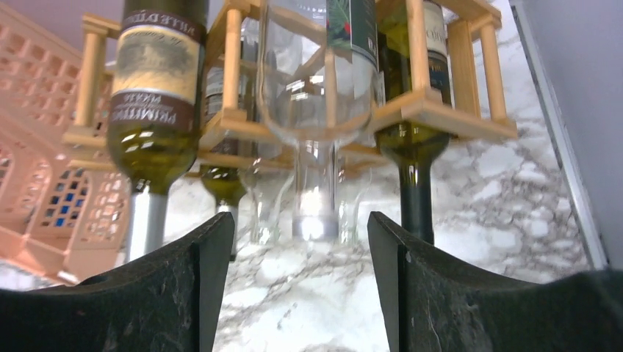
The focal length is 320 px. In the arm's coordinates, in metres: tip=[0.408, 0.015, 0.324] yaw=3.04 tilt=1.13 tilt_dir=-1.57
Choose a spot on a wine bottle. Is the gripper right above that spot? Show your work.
Wine bottle: pixel (152, 135)
Spot straight below the gripper: (327, 229)
Error right in the image ~ -0.135 m
Error up in the image ~ 0.077 m
Image right, in the arm's axes = (cos(yaw), sin(yaw)) = (cos(3.04), sin(3.04)) = (-0.995, 0.101)
Image up, in the arm's axes = (-sin(yaw), cos(yaw)) = (-0.101, -0.995)
Move = error right * image right + error up * image up = -0.135 * (-0.995, 0.101) + 0.077 * (-0.101, -0.995) = (0.127, -0.090) m
New position = tip + move = (0.408, 0.015) + (0.127, -0.090) = (0.535, -0.075) m
Distance to move = sqrt(0.127**2 + (-0.090)**2) = 0.156 m
Lined up (within 0.02 m)? 0.156 >= 0.02, so no
